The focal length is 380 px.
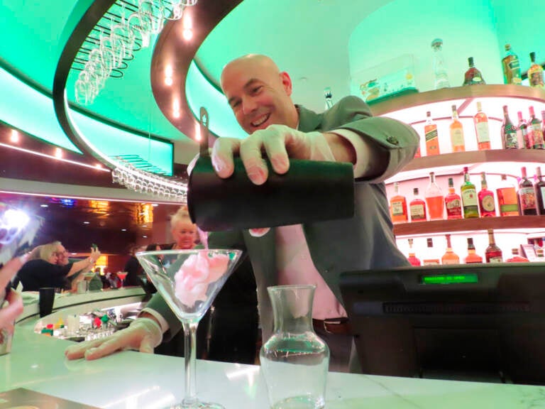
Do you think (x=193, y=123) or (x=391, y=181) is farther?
(x=193, y=123)

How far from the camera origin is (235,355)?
6.87 ft

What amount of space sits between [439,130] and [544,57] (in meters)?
1.76

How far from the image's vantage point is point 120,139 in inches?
197

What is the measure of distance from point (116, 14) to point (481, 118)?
214cm

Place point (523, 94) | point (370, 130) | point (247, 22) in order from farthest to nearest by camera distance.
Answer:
point (247, 22)
point (523, 94)
point (370, 130)

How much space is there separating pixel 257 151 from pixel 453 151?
195 cm

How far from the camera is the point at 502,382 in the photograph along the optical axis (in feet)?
1.72

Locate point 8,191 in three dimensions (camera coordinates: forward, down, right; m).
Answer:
(5.16, -0.18, -3.62)

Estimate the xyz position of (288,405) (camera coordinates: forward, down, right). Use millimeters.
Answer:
(479, 256, 20)

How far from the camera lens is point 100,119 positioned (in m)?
4.69

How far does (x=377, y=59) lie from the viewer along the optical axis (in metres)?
2.43

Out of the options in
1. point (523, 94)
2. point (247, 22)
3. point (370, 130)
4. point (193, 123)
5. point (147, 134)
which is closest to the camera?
point (370, 130)

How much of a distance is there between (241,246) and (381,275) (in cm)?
72

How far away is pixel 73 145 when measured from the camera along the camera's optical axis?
4355 mm

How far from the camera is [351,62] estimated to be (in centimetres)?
264

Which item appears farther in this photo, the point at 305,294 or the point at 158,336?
the point at 158,336

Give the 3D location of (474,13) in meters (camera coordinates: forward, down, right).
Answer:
(2.33, -1.18, 1.25)

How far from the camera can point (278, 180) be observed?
521mm

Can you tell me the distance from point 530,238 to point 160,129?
437 centimetres

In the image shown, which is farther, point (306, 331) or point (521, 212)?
point (521, 212)

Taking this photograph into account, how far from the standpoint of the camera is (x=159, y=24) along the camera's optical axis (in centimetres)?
204

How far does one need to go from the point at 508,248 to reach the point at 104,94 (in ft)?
13.3
